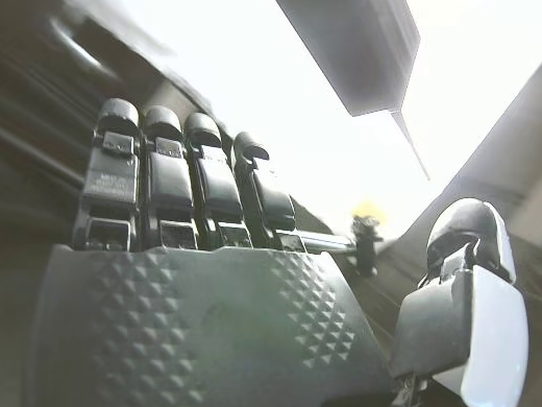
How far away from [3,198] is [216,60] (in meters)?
0.374

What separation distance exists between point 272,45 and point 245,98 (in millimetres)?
84

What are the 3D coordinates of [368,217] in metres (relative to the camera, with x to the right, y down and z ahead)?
(0.144, 0.021, 0.505)

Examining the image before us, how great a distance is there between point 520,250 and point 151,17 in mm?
1868

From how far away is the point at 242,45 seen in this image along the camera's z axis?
50.6 cm

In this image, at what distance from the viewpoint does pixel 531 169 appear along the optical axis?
1675 mm

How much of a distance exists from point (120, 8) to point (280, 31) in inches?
8.14

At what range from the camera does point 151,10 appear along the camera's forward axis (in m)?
0.451

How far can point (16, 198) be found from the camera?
0.557m

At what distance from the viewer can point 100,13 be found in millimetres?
432

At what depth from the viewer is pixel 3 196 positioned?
1.781ft

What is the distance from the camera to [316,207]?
0.677 m

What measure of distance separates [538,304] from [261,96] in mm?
1740

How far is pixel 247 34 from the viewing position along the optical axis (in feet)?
1.647

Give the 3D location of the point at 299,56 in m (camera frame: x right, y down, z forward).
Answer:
(0.044, -0.220, 0.541)

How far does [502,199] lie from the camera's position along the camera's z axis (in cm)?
170.8

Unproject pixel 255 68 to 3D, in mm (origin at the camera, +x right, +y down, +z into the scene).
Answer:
(-21, -195, 526)

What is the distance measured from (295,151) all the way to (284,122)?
0.182 feet
